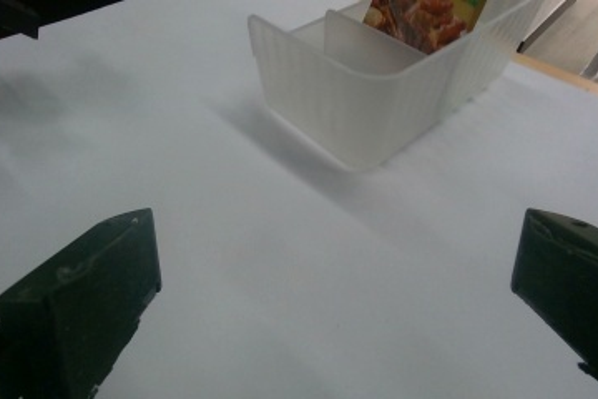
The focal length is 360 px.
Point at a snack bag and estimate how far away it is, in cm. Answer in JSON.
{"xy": [424, 22], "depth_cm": 28.4}
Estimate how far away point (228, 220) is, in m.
0.259
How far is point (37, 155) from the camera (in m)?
0.299
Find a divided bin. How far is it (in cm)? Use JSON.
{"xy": [359, 88], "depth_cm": 21.4}
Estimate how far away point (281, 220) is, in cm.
25.9
